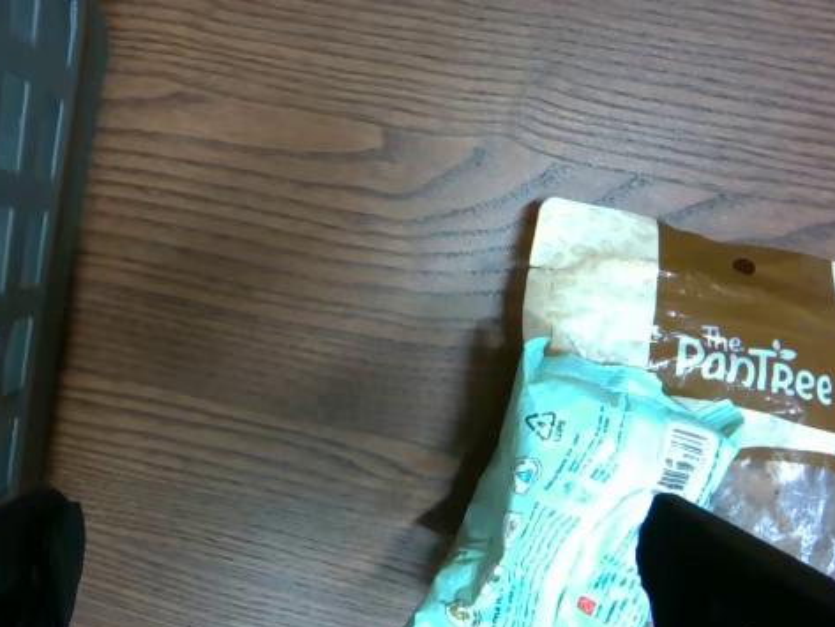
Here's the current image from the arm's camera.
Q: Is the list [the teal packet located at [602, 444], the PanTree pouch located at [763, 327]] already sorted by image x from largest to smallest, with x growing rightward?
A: no
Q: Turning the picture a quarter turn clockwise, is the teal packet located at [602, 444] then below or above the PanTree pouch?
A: above
